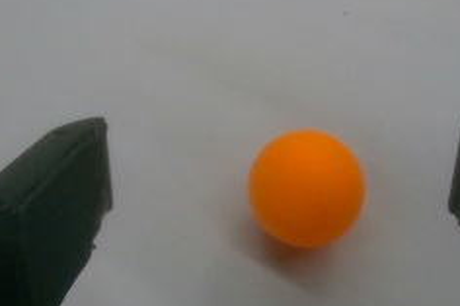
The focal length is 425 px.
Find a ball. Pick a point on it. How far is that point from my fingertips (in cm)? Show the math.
Where the fingertips would meet: pixel (274, 135), depth ≈ 11.2 cm
Ball: pixel (307, 188), depth ≈ 14.0 cm
Ahead = object depth - fingertip depth = 14.0 - 11.2 = 2.8 cm
Right of the fingertips ≈ 1.3 cm
Down from the fingertips ≈ 1.9 cm
Total distance = √(ahead² + right² + down²) = √(2.8² + 1.3² + 1.9²) = 3.6 cm
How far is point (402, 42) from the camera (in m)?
0.229
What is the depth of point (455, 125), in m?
0.198
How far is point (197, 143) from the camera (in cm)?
18.8
